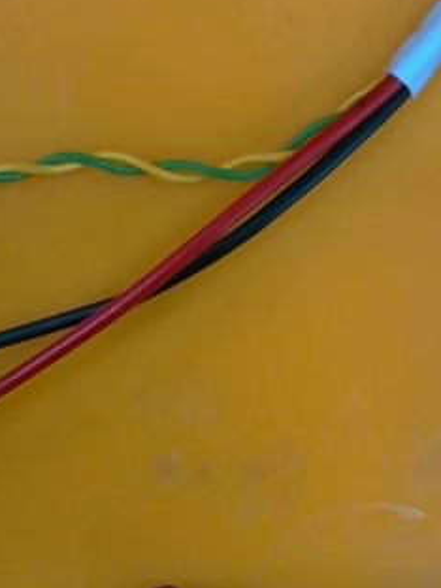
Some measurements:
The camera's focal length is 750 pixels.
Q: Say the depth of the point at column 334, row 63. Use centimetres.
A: Close to 8.1 cm.
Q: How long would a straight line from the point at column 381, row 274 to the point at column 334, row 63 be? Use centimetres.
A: 2.4 cm or so.
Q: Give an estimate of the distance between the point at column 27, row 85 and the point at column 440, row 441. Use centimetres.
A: I'd say 6.5 cm.
